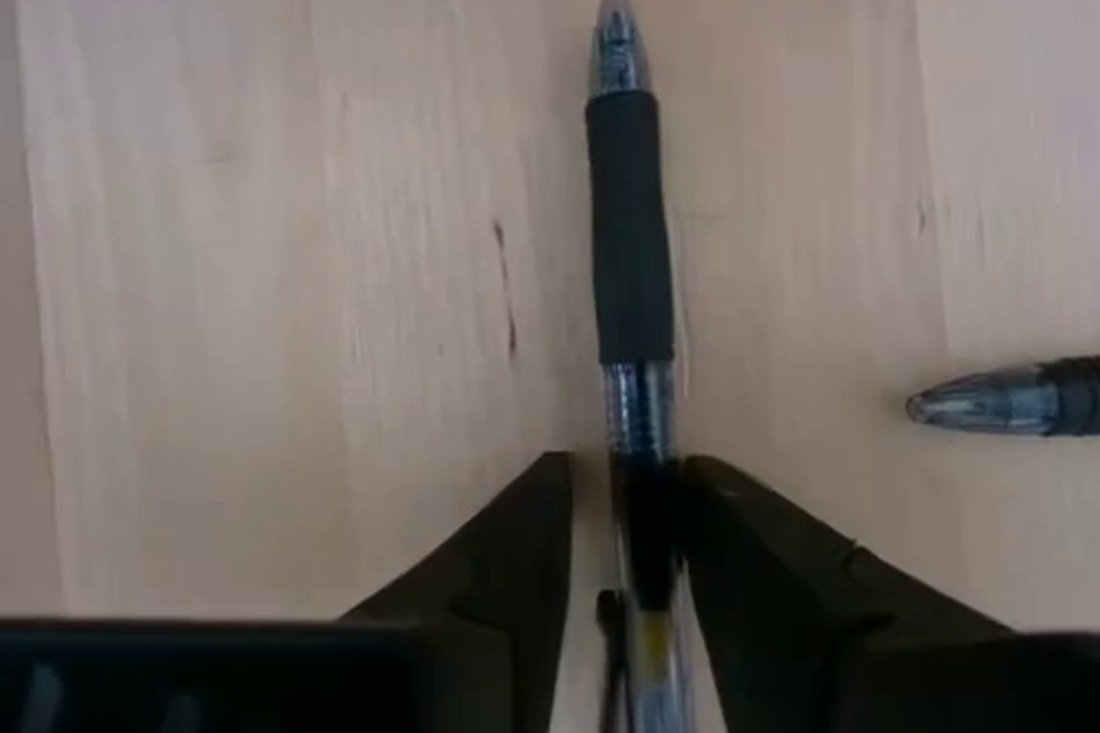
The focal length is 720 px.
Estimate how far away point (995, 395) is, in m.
0.091
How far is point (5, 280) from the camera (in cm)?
9.5
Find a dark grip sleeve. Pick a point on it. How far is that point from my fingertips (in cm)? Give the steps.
Where the fingertips would meet: pixel (633, 484), depth ≈ 11.0 cm
Dark grip sleeve: pixel (628, 243), depth ≈ 8.6 cm
Ahead = object depth - fingertip depth = 8.6 - 11.0 = -2.4 cm
Right of the fingertips ≈ -0.3 cm
Down from the fingertips ≈ -3.3 cm
Distance = sqrt(ahead^2 + right^2 + down^2) = sqrt((-2.4)^2 + (-0.3)^2 + (-3.3)^2) = 4.1 cm
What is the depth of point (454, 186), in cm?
9.4
